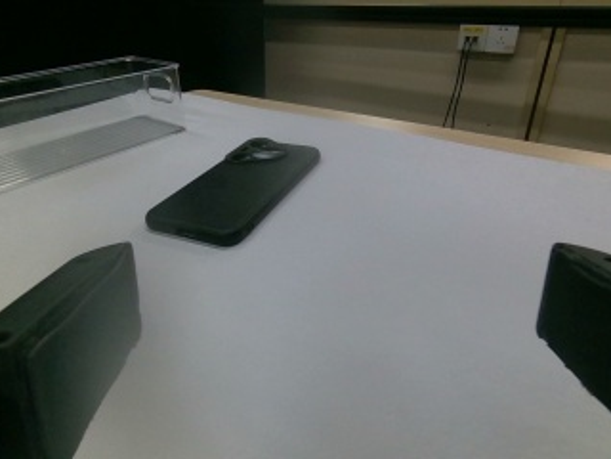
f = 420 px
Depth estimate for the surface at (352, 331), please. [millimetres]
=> 204 mm
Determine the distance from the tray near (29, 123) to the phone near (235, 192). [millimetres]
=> 193 mm
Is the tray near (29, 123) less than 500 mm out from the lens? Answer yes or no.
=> yes
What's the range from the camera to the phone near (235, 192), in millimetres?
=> 318 mm
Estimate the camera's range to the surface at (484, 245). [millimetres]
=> 265 mm
